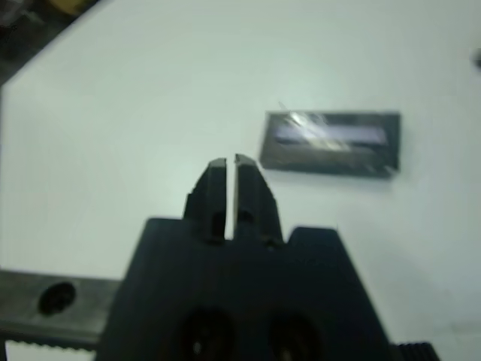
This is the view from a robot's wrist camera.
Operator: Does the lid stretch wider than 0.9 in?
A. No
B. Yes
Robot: B
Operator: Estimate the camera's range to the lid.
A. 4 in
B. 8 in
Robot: B
